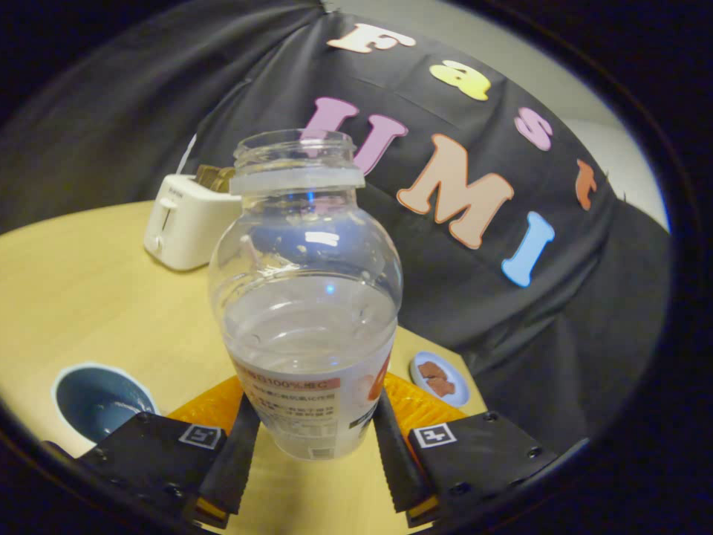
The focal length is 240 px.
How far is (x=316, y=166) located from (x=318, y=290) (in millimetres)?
41

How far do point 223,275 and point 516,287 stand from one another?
92.9 cm

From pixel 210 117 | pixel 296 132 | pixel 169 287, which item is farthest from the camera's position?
pixel 210 117

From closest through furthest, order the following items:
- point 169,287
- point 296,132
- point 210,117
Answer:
1. point 296,132
2. point 169,287
3. point 210,117

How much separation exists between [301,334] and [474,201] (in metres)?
0.804

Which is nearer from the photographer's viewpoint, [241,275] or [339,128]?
[241,275]

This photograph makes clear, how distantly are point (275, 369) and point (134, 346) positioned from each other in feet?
0.870

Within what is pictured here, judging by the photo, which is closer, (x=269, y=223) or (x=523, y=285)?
(x=269, y=223)

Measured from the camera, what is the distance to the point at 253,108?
2.056ft

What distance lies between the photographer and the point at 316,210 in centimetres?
6.9

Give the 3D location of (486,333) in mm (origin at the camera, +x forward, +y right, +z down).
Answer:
(771, 482, 263)

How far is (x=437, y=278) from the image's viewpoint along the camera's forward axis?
0.763 m

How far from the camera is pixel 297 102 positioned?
63.2 cm

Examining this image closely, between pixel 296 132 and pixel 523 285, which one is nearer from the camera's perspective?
pixel 296 132

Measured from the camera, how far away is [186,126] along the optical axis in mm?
533

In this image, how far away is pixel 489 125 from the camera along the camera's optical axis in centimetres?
64.4

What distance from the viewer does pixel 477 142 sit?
66.1cm

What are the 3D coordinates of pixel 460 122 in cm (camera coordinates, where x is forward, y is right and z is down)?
(64.5, 38.8, -57.7)

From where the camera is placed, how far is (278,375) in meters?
0.064

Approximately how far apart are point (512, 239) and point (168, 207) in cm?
94.5

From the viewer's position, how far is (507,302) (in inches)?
29.49

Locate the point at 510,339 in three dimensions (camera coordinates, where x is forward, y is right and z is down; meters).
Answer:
(0.756, 0.600, 0.297)

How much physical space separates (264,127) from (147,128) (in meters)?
0.407
